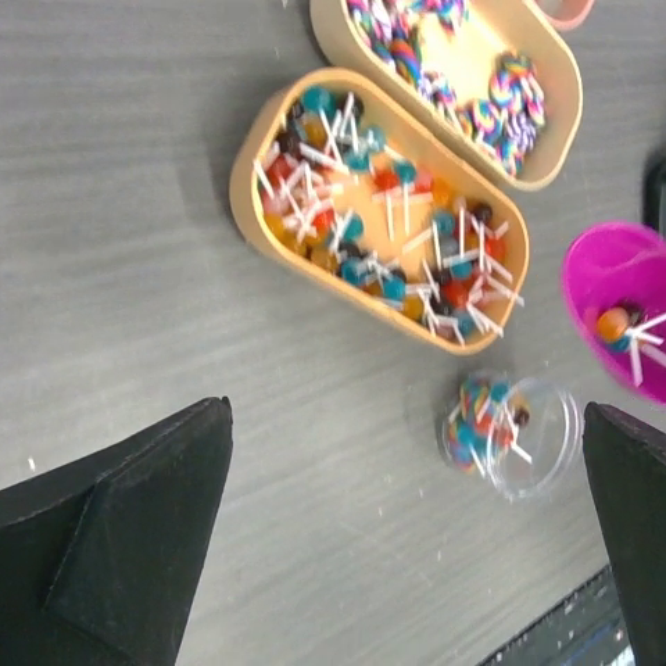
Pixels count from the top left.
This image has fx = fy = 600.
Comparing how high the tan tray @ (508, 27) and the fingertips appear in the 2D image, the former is higher.
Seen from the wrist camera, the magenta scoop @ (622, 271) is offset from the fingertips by 4 inches to the right.
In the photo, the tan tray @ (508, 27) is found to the right of the gripper.
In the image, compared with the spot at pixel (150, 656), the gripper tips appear higher.
